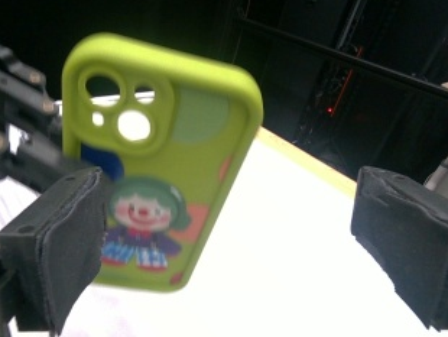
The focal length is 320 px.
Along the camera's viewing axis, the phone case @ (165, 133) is 5.1 inches out.
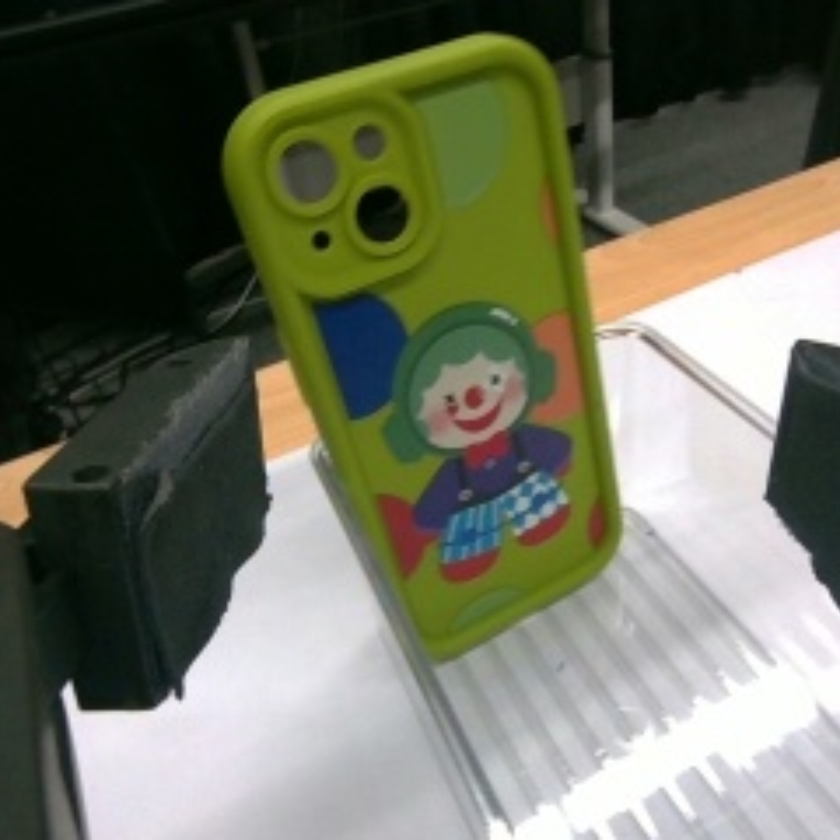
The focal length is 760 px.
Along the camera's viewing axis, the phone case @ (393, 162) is 6.3 inches out.
